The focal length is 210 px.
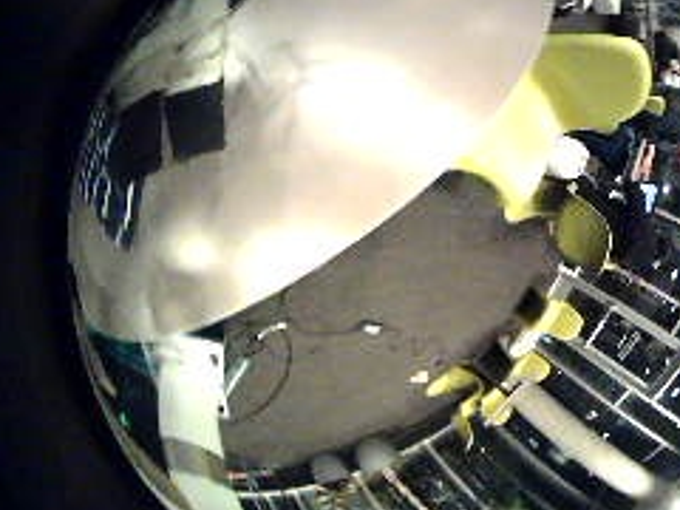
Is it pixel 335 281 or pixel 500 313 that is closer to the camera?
pixel 335 281

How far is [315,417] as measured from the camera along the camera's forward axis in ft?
5.554

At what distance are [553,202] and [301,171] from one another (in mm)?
1887

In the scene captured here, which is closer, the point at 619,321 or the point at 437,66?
the point at 437,66

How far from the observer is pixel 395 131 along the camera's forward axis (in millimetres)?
156

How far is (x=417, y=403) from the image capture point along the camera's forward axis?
215.8 centimetres

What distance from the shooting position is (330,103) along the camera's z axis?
0.139 metres

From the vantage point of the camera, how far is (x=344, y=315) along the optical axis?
1.246 metres

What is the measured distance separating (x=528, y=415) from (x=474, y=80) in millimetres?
3925

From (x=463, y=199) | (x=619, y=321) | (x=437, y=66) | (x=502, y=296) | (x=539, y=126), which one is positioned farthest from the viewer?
(x=619, y=321)

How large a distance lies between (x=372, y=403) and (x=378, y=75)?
2284mm

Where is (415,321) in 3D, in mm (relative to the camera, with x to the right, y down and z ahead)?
(500, 485, 1437)

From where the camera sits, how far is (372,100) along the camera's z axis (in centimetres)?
14.2

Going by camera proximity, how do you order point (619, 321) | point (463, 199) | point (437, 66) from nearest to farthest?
1. point (437, 66)
2. point (463, 199)
3. point (619, 321)

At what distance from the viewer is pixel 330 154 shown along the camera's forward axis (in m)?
0.156

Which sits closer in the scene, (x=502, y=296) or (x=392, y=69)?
(x=392, y=69)

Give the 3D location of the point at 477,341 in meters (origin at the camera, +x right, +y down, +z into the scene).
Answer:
(1.411, 1.012, 1.922)

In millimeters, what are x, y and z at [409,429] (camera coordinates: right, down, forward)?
(700, 2571, 2551)

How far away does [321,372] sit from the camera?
1.423 metres

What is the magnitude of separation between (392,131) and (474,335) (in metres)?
2.325

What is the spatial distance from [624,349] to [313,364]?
392.3cm

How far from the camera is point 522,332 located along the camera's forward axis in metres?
2.296

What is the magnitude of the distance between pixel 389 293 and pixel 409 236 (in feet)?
1.206
